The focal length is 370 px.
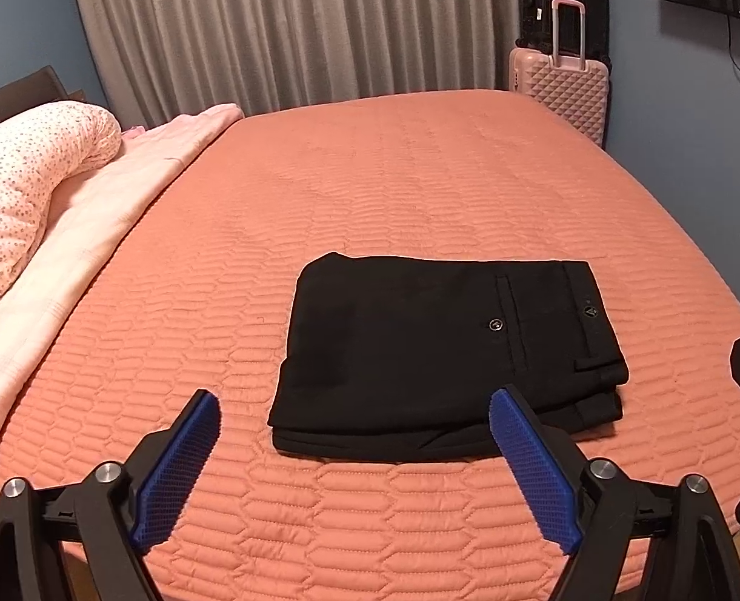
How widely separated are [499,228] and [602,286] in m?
0.19

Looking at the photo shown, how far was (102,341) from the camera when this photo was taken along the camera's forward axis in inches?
18.25

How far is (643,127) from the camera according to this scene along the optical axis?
109.9 cm

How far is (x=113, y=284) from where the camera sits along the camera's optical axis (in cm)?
57.3

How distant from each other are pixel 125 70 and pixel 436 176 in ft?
6.86

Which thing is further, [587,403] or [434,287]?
[434,287]

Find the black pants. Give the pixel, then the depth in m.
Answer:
(446, 352), 0.339 m

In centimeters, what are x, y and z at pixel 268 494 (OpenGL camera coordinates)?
(-8.9, -17.3, -29.4)

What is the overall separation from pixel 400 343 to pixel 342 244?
0.26m

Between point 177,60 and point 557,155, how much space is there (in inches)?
74.51

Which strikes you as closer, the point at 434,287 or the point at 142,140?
the point at 434,287

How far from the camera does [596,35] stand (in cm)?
108.9

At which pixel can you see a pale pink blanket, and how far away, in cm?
(71,262), 59.4 cm

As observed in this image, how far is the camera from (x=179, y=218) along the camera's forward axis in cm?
72.2

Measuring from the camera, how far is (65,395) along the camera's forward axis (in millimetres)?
378

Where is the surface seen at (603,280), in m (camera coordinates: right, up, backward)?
(0.313, 0.025, -0.432)

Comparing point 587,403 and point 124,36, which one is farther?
point 124,36

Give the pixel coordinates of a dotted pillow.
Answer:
(16, 195)

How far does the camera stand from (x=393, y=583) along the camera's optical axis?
225 mm

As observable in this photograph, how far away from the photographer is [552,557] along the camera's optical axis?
217 millimetres
